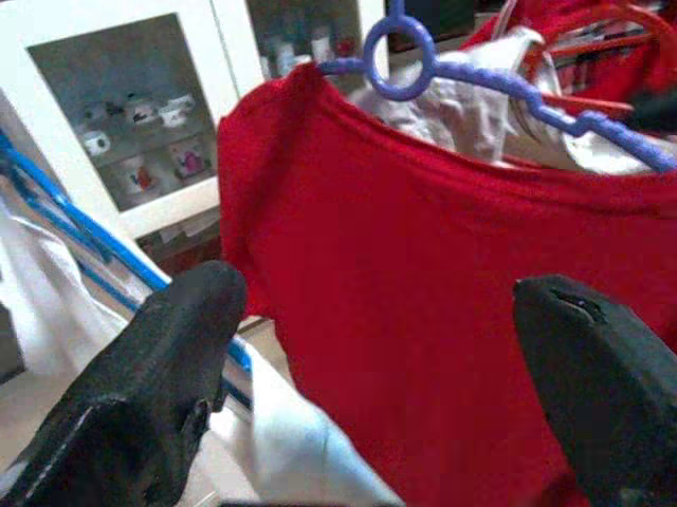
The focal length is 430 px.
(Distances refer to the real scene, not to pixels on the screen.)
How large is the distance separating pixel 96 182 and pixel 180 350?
84.9 cm

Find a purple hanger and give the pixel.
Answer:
(402, 54)

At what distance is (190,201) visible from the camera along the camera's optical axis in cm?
88.6

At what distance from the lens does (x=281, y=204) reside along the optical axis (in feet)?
1.087

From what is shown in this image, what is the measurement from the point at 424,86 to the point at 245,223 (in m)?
0.200

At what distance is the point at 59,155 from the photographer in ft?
2.409

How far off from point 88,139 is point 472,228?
81.0cm

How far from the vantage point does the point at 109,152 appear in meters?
0.811

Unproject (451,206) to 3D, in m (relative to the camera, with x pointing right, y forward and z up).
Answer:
(0.058, 0.230, 0.028)

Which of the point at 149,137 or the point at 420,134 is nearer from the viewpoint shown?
the point at 420,134

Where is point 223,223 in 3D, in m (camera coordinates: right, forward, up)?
(-0.106, 0.377, 0.031)

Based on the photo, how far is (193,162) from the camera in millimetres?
991

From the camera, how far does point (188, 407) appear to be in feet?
0.238

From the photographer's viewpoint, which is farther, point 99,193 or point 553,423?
point 99,193

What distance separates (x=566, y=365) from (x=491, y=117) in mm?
186

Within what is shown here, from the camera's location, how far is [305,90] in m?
0.264

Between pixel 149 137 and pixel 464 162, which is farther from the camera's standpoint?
pixel 149 137

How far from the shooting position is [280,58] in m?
0.942
